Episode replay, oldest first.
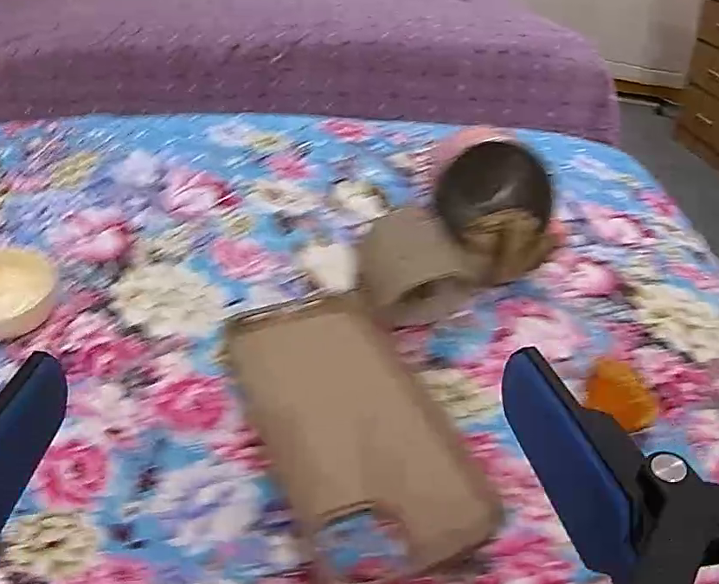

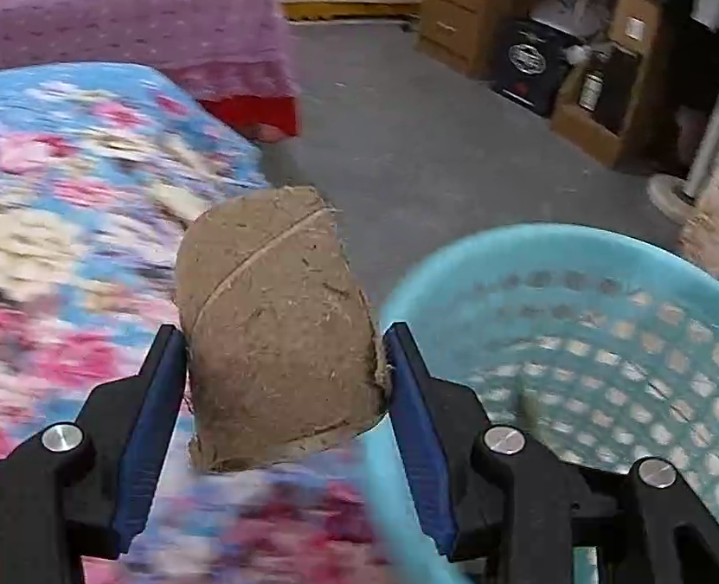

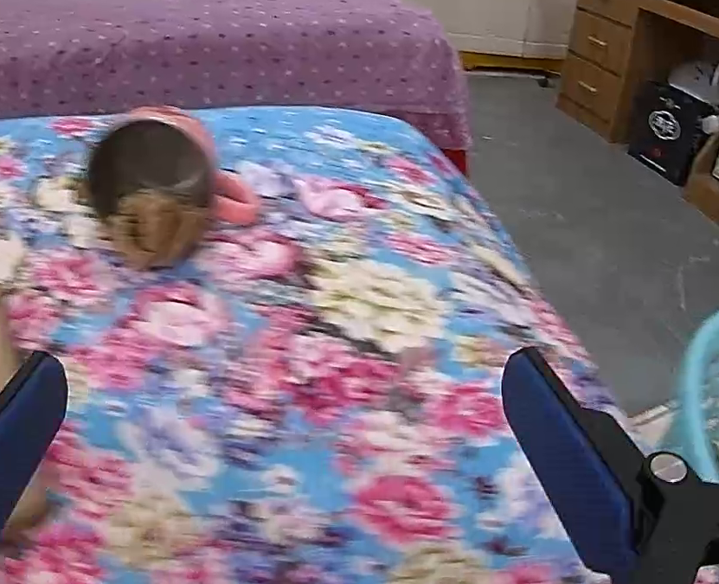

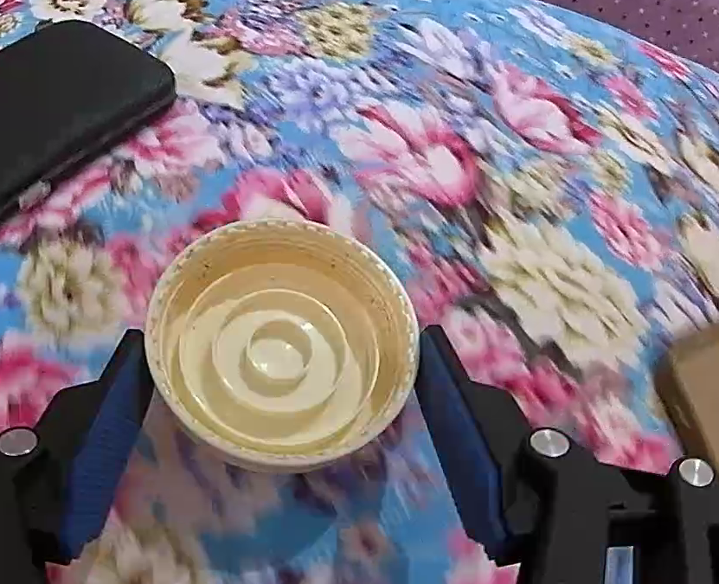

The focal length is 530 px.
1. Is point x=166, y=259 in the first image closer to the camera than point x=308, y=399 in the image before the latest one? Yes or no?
No.
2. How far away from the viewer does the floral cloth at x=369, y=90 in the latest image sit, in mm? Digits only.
219
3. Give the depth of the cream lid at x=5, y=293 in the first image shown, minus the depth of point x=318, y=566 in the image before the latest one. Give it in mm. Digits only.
83
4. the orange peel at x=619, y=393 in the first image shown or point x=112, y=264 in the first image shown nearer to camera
orange peel at x=619, y=393 in the first image shown
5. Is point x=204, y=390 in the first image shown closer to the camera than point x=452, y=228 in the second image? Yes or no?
Yes.
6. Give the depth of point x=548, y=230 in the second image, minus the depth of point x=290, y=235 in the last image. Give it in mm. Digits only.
164
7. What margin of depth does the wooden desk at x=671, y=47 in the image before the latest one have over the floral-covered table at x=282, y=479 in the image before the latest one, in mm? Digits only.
1521
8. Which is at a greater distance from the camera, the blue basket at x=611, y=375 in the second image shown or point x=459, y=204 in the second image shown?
point x=459, y=204 in the second image shown
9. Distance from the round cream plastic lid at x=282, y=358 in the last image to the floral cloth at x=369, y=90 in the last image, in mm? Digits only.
147
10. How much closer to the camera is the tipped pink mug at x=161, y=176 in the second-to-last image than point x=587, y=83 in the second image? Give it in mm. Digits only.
1328
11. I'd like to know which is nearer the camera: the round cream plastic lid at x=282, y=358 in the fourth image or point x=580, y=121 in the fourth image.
round cream plastic lid at x=282, y=358 in the fourth image
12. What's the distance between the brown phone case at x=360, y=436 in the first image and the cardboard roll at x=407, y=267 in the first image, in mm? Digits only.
86
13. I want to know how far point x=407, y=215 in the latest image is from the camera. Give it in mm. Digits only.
185
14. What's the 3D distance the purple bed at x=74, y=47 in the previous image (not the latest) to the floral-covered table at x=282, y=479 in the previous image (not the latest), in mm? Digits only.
919
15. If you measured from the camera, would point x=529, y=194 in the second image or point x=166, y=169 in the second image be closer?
point x=166, y=169 in the second image
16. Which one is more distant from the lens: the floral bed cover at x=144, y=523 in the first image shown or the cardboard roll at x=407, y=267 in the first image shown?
cardboard roll
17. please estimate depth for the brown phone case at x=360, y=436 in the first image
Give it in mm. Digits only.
219
